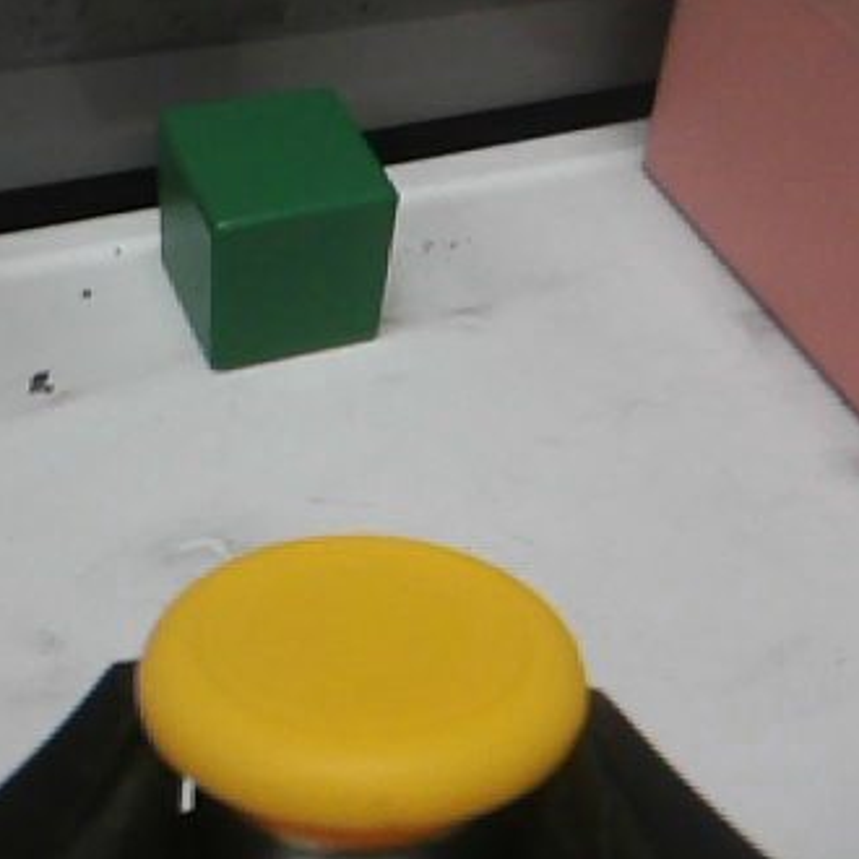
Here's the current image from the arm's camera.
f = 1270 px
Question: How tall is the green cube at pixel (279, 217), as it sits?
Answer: 5.1 cm

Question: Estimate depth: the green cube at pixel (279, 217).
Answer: 30.9 cm

